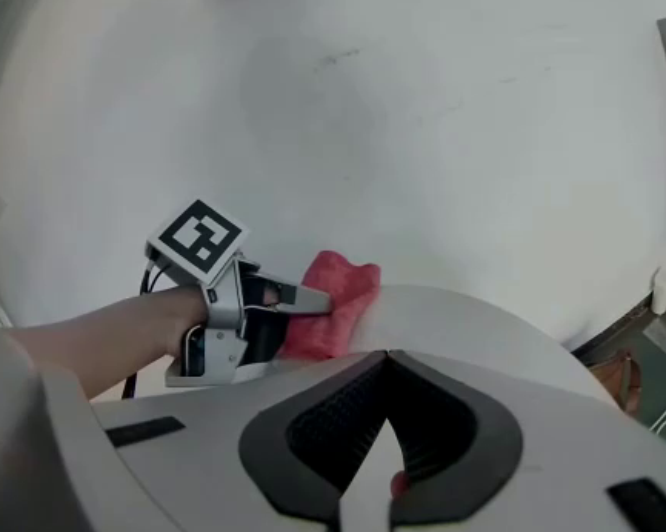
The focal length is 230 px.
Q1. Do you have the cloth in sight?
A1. yes

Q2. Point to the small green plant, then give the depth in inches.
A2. I don't see the small green plant anywhere in the frame.

